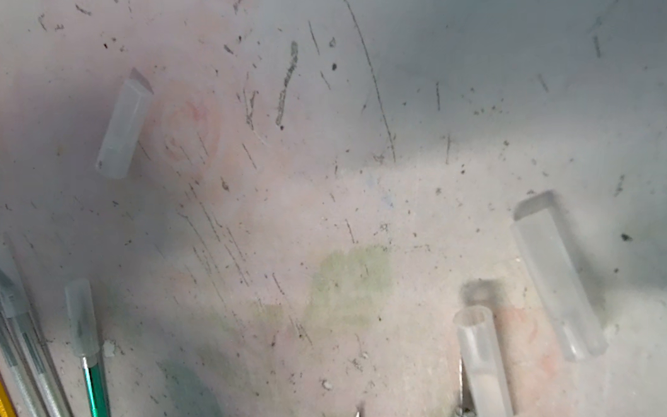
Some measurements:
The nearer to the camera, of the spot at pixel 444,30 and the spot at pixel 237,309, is the spot at pixel 444,30.
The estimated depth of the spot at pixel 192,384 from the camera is 22.5 cm.
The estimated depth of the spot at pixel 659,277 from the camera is 11.0 cm.
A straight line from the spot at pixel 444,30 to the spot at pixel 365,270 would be 8.1 cm long.
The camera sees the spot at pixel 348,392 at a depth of 17.5 cm.
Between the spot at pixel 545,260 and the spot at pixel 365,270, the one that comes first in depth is the spot at pixel 545,260.
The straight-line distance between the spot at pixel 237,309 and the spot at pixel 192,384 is 5.9 cm.
